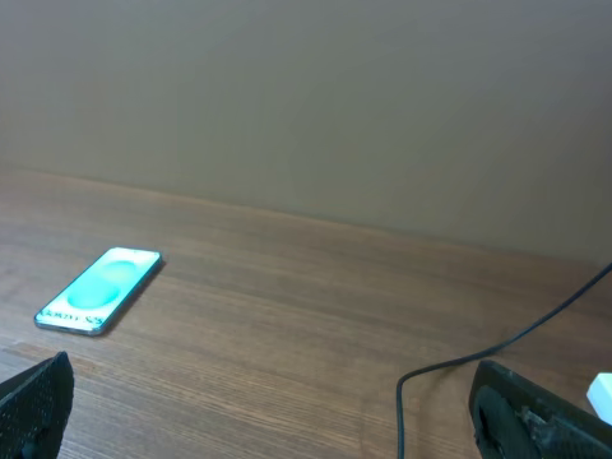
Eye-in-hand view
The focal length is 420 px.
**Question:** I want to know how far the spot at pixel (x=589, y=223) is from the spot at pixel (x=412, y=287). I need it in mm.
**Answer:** about 274 millimeters

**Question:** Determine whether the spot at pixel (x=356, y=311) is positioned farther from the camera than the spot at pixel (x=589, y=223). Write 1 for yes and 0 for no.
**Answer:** 0

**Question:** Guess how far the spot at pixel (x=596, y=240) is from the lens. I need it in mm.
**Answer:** about 576 millimeters

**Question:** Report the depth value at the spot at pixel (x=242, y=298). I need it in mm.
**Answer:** about 431 millimeters

